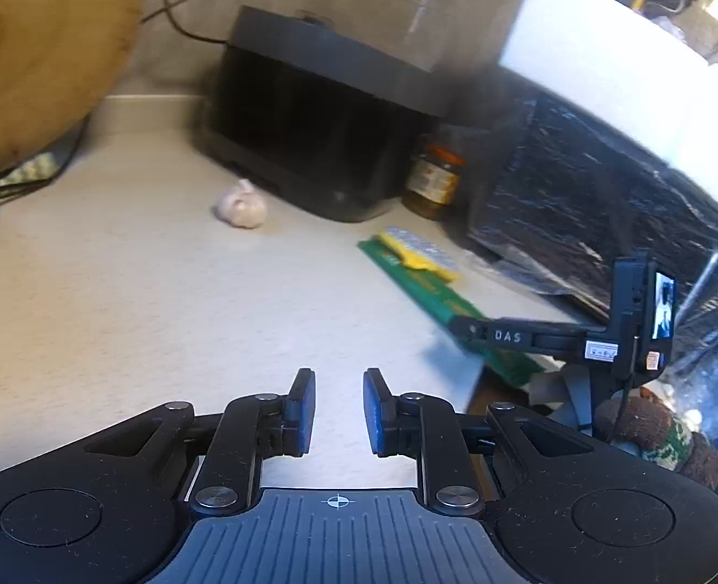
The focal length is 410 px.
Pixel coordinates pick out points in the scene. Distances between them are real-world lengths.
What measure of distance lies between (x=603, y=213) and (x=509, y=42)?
0.259 meters

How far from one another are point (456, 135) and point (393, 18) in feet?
0.841

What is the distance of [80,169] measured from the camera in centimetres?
38.2

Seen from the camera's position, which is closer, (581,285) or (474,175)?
(581,285)

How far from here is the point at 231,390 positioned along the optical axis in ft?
0.791

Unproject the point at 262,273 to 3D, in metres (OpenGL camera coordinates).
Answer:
(-0.087, 0.017, -0.361)

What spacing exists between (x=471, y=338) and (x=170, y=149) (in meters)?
0.483

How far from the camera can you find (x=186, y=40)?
519 mm

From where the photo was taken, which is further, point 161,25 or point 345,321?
point 161,25

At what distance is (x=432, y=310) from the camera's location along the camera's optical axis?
1.332 ft

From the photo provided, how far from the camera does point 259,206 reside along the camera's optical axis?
0.408m

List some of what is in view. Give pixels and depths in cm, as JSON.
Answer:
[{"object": "jar", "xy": [436, 178], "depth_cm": 63.1}, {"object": "wrapper", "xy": [439, 296], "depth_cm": 41.2}, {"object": "round wooden board", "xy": [35, 39], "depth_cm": 24.4}, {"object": "black appliance", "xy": [324, 121], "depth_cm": 44.6}, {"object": "dark plastic bag", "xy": [597, 203], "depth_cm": 47.8}, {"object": "garlic bulb", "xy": [243, 206], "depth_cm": 39.8}]

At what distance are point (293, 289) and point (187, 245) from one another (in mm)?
107

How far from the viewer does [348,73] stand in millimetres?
412

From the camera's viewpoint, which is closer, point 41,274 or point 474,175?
point 41,274

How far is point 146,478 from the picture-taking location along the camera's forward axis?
2.39 inches

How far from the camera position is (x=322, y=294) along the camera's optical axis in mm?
370

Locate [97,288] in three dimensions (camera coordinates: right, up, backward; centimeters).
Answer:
(-19.3, 0.1, -25.8)
